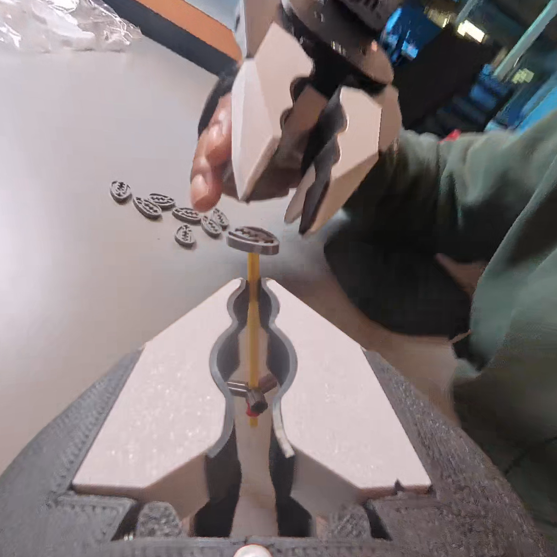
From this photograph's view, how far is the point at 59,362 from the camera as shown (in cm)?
16.6

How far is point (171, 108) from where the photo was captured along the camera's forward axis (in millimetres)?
448

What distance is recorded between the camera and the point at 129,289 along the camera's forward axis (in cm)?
22.0

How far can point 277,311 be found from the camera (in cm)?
11.3

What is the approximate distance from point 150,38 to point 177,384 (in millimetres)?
693

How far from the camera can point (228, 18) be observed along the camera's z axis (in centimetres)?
66.2

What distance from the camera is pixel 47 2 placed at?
433mm

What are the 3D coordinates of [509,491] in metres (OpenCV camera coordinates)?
(0.040, 0.037, 0.063)

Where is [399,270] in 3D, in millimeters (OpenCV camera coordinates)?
(119, -4, 382)

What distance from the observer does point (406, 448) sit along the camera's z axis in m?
0.070

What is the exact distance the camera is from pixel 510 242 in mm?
328

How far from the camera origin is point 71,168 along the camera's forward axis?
0.278 meters

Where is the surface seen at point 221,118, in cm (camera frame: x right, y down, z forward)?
(-2.8, -7.3, 18.0)
